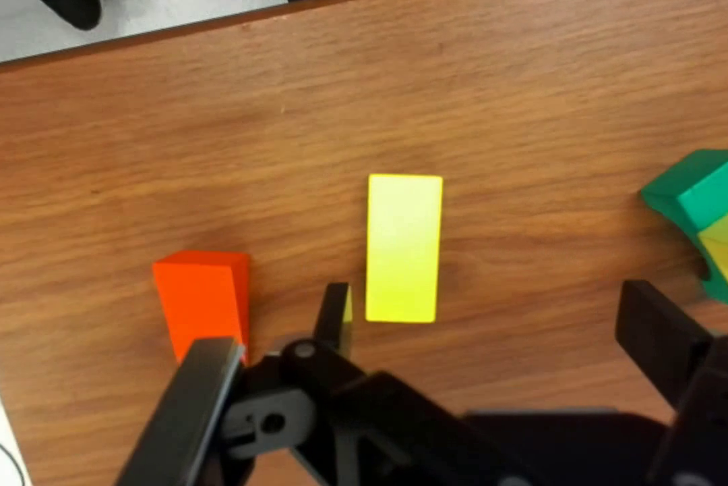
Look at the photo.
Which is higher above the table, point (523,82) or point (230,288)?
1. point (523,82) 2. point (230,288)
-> 2
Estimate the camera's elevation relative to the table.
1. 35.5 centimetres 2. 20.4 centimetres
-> 2
